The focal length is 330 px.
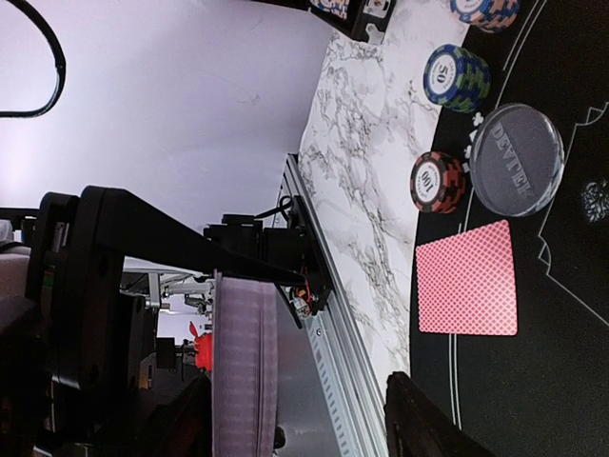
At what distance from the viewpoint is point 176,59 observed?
470mm

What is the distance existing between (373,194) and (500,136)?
16.2 cm

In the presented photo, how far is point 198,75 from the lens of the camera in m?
0.497

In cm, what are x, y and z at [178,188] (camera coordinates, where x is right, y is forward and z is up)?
(-24.0, 63.5, 7.5)

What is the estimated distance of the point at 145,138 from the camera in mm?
550

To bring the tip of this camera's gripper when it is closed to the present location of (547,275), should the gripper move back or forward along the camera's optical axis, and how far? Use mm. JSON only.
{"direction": "forward", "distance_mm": 33}

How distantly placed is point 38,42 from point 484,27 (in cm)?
62.9

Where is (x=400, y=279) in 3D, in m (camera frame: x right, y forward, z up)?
(0.084, 0.256, -0.043)

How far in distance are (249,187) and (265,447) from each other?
61.4cm

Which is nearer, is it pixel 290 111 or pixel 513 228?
pixel 513 228

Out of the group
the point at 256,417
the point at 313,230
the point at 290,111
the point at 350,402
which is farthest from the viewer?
the point at 290,111

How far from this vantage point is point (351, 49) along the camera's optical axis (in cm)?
36.2

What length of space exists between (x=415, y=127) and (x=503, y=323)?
163 millimetres

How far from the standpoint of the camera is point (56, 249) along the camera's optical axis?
0.095 m

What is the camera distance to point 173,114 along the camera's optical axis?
53.2 centimetres

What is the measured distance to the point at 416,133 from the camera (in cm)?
24.3

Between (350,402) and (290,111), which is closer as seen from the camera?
(350,402)

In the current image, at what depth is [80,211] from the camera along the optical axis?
0.093 metres

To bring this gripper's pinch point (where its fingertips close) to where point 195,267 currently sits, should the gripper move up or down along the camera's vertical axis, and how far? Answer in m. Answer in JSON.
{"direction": "up", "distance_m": 0.038}

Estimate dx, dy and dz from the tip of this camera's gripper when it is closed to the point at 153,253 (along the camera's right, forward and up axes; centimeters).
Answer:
(-4.8, 0.8, 4.3)

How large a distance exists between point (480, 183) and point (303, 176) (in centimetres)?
37.9

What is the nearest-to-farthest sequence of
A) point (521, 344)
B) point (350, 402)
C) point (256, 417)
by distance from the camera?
point (256, 417) → point (521, 344) → point (350, 402)

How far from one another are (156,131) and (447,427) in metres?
0.608

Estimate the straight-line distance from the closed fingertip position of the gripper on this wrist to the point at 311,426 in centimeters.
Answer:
40.8

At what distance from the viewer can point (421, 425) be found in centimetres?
6.4

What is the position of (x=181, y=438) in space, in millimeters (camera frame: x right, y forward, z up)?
(-28, 64, -51)

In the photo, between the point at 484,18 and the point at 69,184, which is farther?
the point at 69,184
